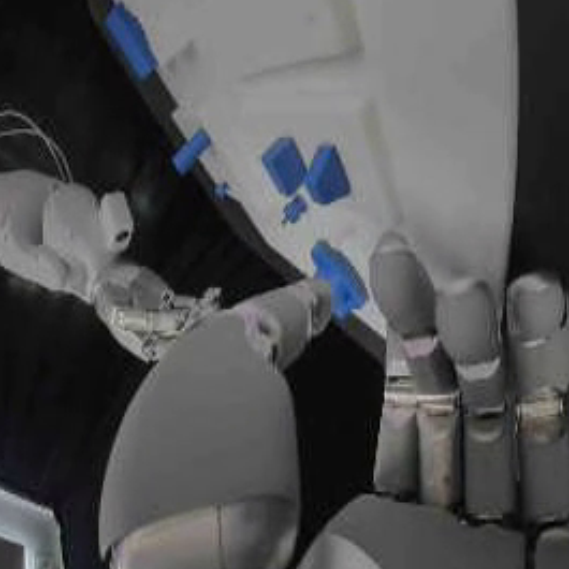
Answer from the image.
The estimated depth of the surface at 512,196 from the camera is 7.3 centimetres.
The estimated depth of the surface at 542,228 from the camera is 7.1 centimetres.
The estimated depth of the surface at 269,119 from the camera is 15.5 centimetres.
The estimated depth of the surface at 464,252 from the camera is 10.6 centimetres.
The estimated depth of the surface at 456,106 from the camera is 7.1 centimetres.
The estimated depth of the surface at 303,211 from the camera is 22.0 centimetres.
